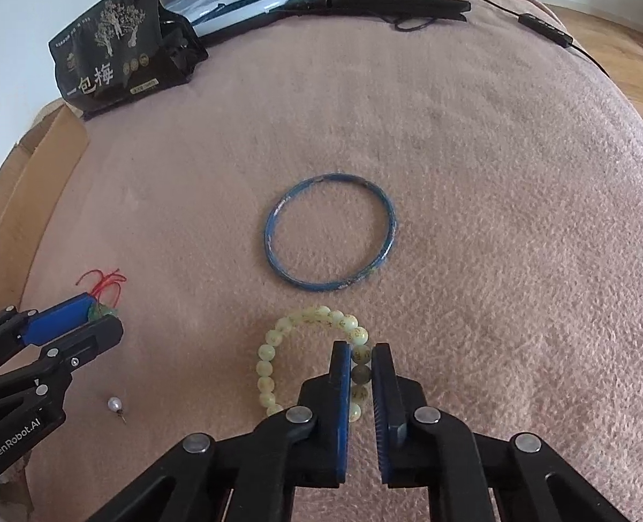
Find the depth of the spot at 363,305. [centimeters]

15.2 centimeters

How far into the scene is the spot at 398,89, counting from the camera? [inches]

8.7 inches

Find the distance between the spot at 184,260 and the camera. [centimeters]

19.0 centimeters

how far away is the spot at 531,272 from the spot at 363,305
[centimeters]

8.5 centimeters

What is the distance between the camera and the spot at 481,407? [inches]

4.6 inches

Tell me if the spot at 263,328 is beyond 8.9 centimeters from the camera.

yes

